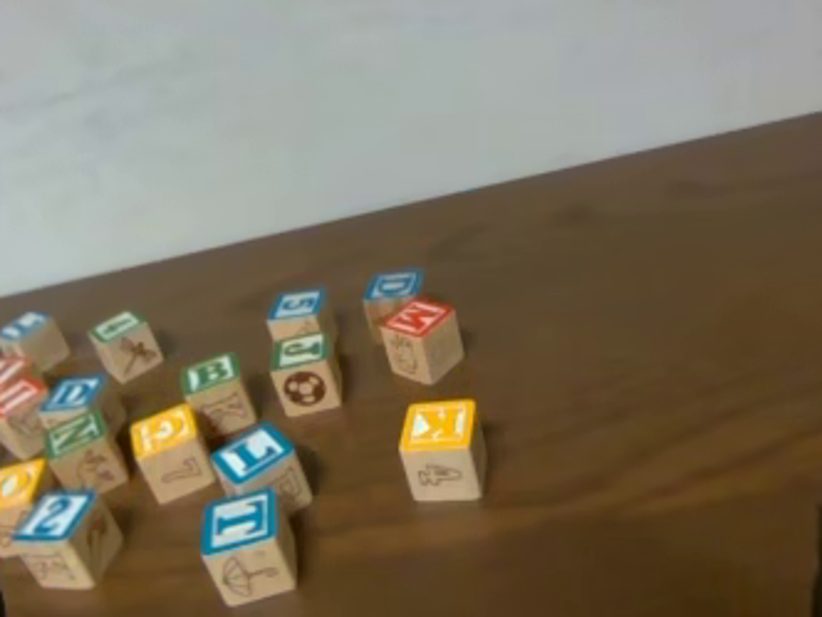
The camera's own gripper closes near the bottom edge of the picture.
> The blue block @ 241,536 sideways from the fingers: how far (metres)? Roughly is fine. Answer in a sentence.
The lateral offset of the blue block @ 241,536 from the gripper fingertips is 0.06 metres to the left.
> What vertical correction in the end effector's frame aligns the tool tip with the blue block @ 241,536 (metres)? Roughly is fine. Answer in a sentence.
The gripper's vertical error to the blue block @ 241,536, expressed in its own frame, is 0.13 metres down.
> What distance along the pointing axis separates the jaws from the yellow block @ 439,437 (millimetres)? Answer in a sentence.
Measured along the approach axis, the fingertips are short of the yellow block @ 439,437 by 209 millimetres.
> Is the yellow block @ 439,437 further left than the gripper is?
No
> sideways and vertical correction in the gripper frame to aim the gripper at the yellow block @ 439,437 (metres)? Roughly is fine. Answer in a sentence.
In gripper coordinates, pointing the fingers straight at the yellow block @ 439,437 calls for a shift of 0.02 metres to the right and 0.11 metres down.
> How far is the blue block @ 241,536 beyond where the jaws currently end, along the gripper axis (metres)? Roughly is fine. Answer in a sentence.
Measured along the approach axis, the fingertips are short of the blue block @ 241,536 by 0.17 metres.
